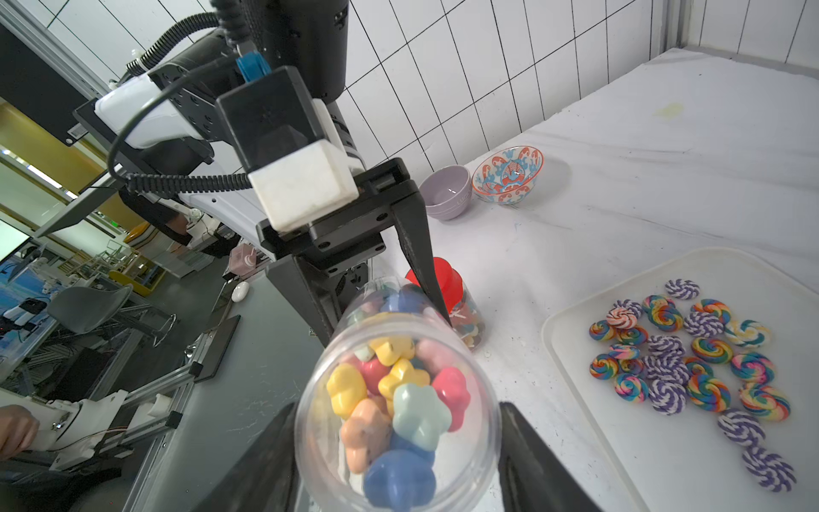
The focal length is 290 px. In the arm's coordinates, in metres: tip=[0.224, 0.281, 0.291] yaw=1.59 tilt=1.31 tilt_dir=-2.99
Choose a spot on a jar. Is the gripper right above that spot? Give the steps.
Jar: pixel (399, 413)
Spot straight below the gripper: (399, 419)
Offset right in the image ≈ 0.006 m
Offset up in the image ≈ -0.003 m
Image right, in the arm's axes = (cos(yaw), sin(yaw)) = (cos(1.59), sin(1.59)) = (-0.019, 1.000)
Image up, in the arm's axes = (-sin(yaw), cos(yaw)) = (-1.000, -0.019)
Move = offset right * image right + offset up * image up = 0.006 * (-0.019, 1.000) + (-0.003) * (-1.000, -0.019) = (0.003, 0.006) m
Target = tip + move = (0.224, 0.281) + (0.003, 0.006) = (0.227, 0.287) m
Distance to move = sqrt(0.003^2 + 0.006^2) = 0.007 m
Lined up (within 0.02 m)? 0.007 < 0.02, so yes
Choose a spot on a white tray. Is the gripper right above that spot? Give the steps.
White tray: pixel (678, 464)
Spot straight below the gripper: (399, 419)
Offset right in the image ≈ 0.132 m
Offset up in the image ≈ 0.029 m (as if seen from straight overhead; perspective puts the point's pixel below the landing spot)
Image right, in the arm's axes = (cos(yaw), sin(yaw)) = (cos(1.59), sin(1.59)) = (-0.019, 1.000)
Image up, in the arm's axes = (-sin(yaw), cos(yaw)) = (-1.000, -0.019)
Move = offset right * image right + offset up * image up = 0.132 * (-0.019, 1.000) + 0.029 * (-1.000, -0.019) = (-0.032, 0.131) m
Target = tip + move = (0.224, 0.281) + (-0.032, 0.131) = (0.192, 0.412) m
Distance to move = sqrt((-0.032)^2 + 0.131^2) = 0.135 m
Lined up (within 0.02 m)? 0.135 >= 0.02, so no
